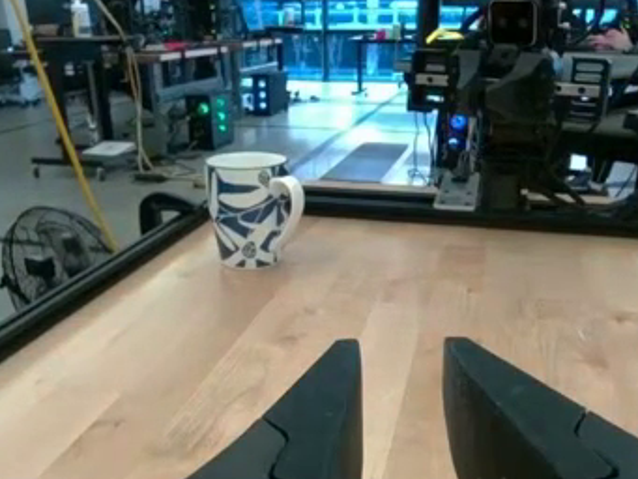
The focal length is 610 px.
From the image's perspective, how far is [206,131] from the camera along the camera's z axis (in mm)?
4438

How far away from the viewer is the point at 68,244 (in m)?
1.774

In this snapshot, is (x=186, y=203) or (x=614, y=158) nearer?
(x=186, y=203)

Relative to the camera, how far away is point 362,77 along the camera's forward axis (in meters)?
4.813

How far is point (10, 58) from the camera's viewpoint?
562.8cm

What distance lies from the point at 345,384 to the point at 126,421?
1.118 ft

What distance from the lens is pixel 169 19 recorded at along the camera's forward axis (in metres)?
4.107

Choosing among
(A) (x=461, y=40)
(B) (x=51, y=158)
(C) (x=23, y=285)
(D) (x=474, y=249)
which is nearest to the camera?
(A) (x=461, y=40)

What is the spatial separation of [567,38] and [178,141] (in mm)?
4102

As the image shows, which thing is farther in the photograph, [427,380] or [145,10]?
[145,10]

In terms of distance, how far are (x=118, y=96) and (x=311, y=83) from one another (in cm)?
151.4

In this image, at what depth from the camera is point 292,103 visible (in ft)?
16.659

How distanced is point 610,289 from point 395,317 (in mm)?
216

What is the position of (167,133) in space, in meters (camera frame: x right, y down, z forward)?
(-1.043, -0.728, 4.244)

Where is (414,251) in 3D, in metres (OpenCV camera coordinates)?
(0.107, 0.014, 0.673)

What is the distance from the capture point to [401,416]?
0.385m

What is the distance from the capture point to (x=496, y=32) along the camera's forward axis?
568 mm

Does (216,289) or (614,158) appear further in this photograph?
(614,158)

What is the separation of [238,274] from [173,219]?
16.3 cm

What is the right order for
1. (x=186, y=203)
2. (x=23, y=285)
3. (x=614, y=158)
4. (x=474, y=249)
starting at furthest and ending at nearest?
(x=23, y=285)
(x=614, y=158)
(x=186, y=203)
(x=474, y=249)

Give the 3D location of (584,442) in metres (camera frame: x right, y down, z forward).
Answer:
(0.029, 0.023, 0.065)

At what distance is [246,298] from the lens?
0.561m

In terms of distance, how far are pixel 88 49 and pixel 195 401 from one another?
3.818m
